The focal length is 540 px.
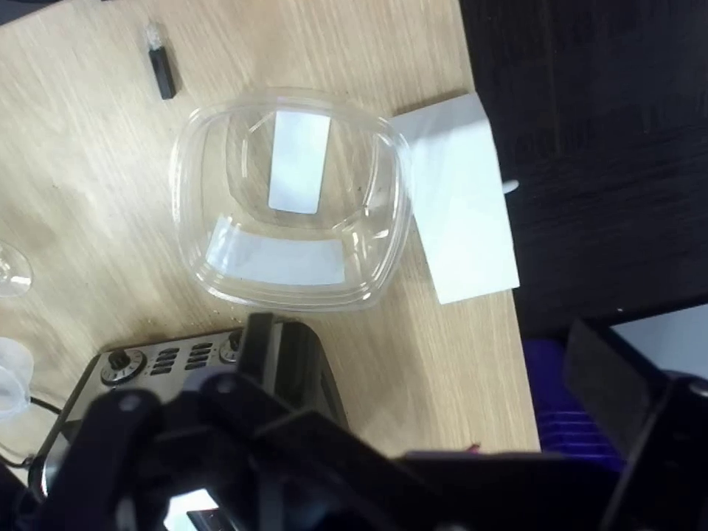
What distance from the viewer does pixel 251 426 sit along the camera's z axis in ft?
0.323

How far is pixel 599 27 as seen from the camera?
1175 millimetres

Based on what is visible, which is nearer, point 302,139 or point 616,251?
point 302,139

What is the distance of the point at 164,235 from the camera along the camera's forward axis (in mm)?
563

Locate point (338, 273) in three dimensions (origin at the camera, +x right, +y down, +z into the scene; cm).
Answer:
(-1.6, 0.9, 56.1)

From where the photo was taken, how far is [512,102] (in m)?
1.254

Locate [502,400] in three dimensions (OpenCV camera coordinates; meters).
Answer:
(0.193, 0.177, 0.719)

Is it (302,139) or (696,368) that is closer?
(302,139)

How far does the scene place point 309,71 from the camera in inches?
18.66

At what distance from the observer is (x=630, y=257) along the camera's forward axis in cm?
148.5

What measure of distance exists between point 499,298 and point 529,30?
79.5cm

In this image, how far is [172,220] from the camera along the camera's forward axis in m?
0.553

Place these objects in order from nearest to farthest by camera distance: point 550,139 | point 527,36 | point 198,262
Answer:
1. point 198,262
2. point 527,36
3. point 550,139

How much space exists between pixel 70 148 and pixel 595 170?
1204mm

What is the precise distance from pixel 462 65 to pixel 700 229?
1255mm

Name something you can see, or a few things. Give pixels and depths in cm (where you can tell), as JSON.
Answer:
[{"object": "clear bowl", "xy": [247, 198]}, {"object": "table", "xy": [74, 170], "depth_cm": 52.0}, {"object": "white box", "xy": [461, 214], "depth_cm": 48.5}, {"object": "toaster", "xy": [168, 363], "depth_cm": 57.5}, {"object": "black stick", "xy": [161, 73], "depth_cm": 45.7}]

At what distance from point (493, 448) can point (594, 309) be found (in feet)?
3.117

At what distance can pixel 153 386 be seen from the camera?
537 mm
